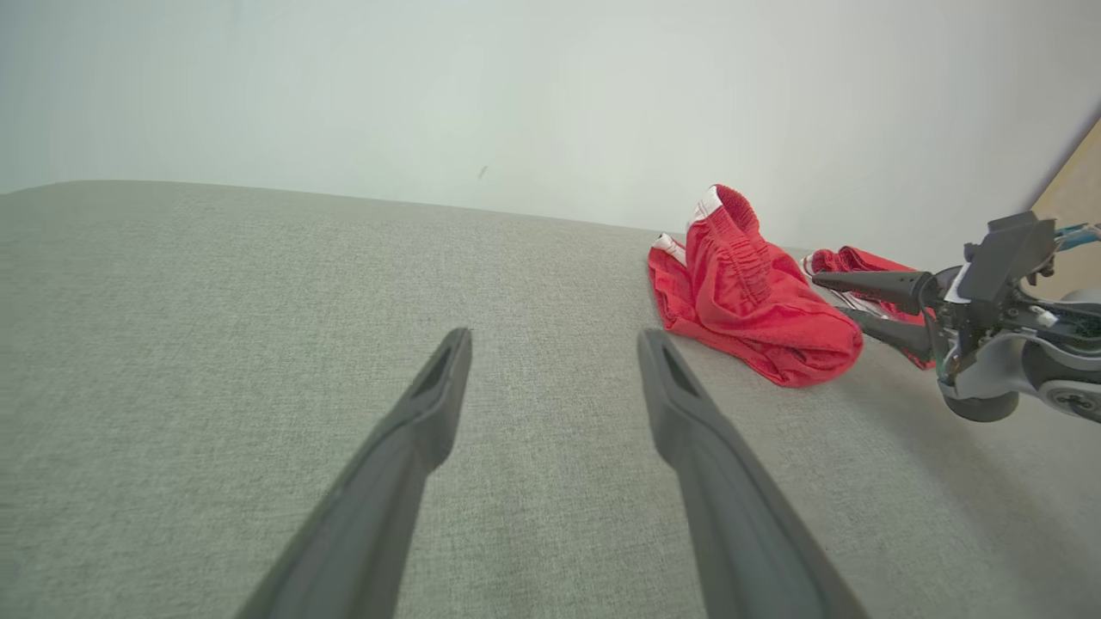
the garment physical width = 0.14 m
the garment depth estimate = 0.29 m
